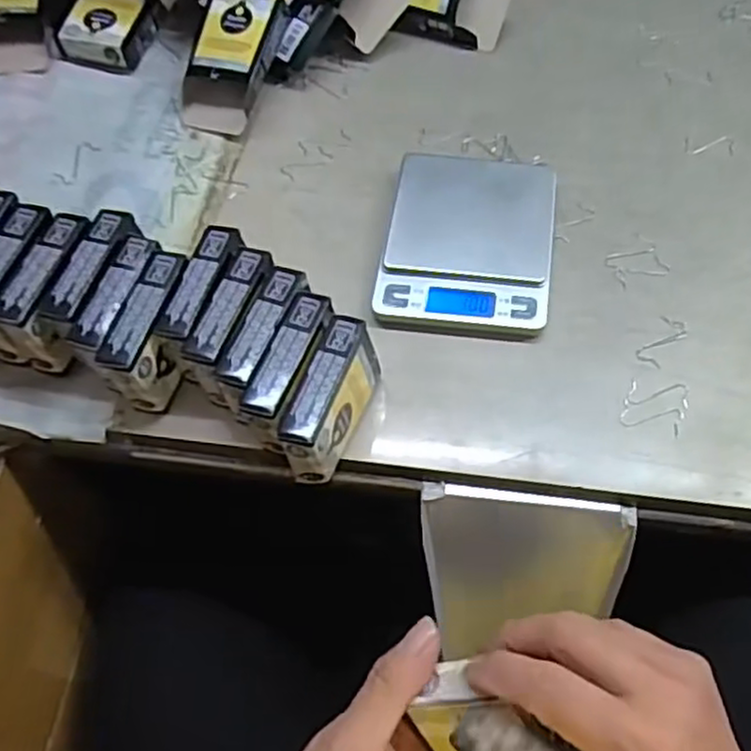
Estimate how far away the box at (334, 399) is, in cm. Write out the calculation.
Endpoints: (366, 327), (292, 472)
True size ~ 8.6 cm
Apparent size = sqrt((366 - 292)**2 + (472 - 327)**2) = 163 px
Focal length ~ 710 px
Distance from the camera = focal length * true size / apparent size = 710 * 8.6 / 163 = 37.5 cm
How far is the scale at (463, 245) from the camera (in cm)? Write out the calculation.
Endpoints: (384, 244), (553, 244)
True size ~ 10.6 cm
Apparent size = 553 - 384 = 169 px
Distance from the camera = focal length * true size / apparent size = 710 * 10.6 / 169 = 44.5 cm
